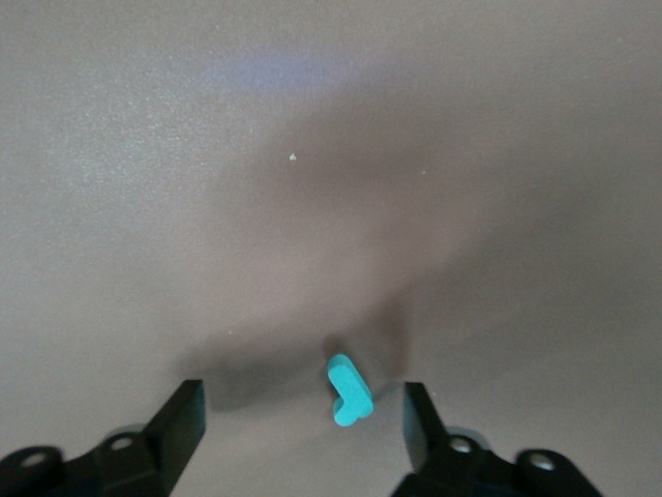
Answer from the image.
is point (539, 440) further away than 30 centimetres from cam No.
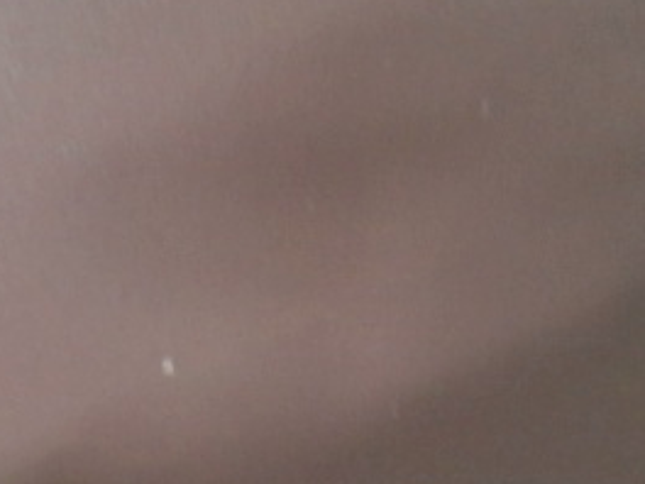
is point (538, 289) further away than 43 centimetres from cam No.
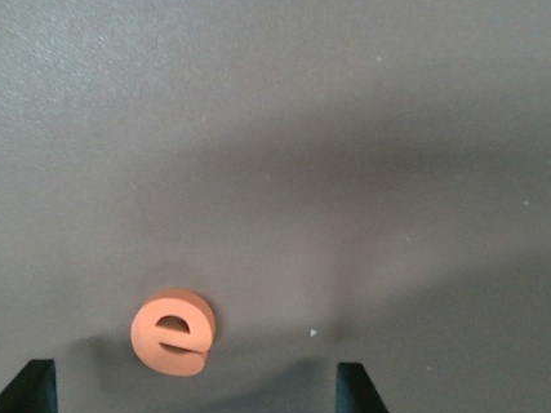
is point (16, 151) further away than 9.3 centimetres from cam Yes.
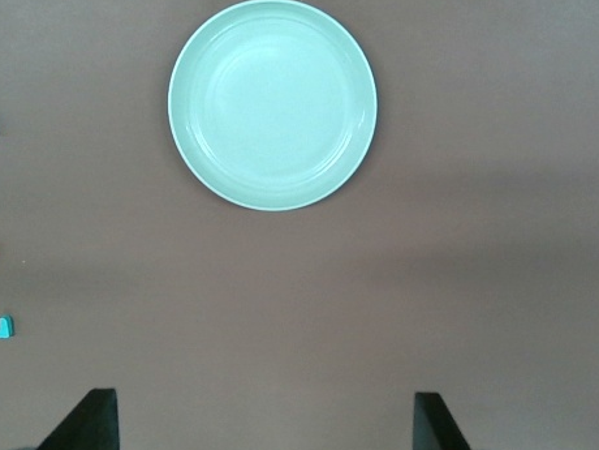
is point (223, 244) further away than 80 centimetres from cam No.
